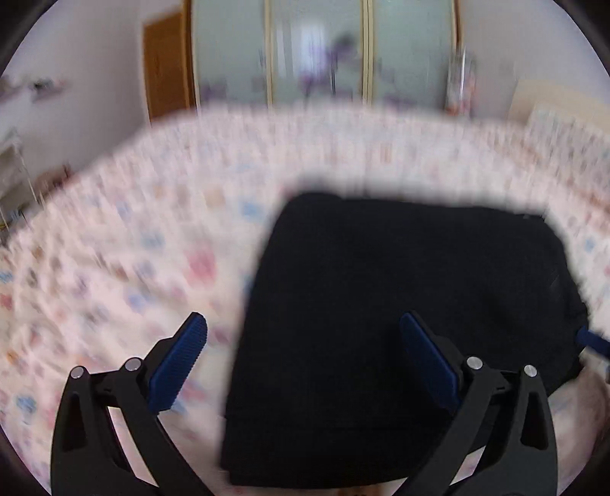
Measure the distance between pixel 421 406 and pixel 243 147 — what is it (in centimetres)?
52.6

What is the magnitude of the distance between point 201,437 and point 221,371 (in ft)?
0.15

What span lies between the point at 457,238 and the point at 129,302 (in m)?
0.28

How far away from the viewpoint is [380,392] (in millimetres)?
92

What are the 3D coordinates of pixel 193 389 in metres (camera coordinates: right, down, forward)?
(-0.068, 0.085, 0.111)

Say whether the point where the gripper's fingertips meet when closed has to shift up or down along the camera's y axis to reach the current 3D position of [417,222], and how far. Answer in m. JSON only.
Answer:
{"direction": "up", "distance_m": 0.056}

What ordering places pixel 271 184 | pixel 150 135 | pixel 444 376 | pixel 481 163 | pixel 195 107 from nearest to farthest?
1. pixel 444 376
2. pixel 271 184
3. pixel 481 163
4. pixel 150 135
5. pixel 195 107

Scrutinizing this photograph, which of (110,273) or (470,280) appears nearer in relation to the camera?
(470,280)

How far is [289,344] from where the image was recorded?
11.4 centimetres

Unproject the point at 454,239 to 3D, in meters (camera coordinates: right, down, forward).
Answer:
(0.118, -0.008, 0.157)

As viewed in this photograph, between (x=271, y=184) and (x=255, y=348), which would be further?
(x=271, y=184)

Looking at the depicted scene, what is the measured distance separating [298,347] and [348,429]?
5.0 centimetres

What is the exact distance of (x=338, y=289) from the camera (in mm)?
135

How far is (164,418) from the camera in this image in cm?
9.2

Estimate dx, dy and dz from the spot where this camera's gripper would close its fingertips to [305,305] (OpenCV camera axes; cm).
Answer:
(0.1, -0.3, -0.1)

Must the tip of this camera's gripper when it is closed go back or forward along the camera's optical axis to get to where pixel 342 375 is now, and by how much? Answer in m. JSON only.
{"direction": "back", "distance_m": 0.030}

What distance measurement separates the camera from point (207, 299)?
0.17 m

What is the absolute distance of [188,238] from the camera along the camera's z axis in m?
0.23

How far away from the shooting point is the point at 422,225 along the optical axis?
0.17 metres

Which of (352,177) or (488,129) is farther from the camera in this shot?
(488,129)

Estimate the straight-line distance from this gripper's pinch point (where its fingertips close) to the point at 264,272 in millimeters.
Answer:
42

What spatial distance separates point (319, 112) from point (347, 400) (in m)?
1.00

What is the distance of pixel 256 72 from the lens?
1591mm

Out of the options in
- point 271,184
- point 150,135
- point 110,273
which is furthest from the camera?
point 150,135

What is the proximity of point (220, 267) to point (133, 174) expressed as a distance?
406mm

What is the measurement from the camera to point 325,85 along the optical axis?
1.65m

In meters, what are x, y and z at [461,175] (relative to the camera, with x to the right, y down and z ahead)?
(0.300, -0.141, 0.357)
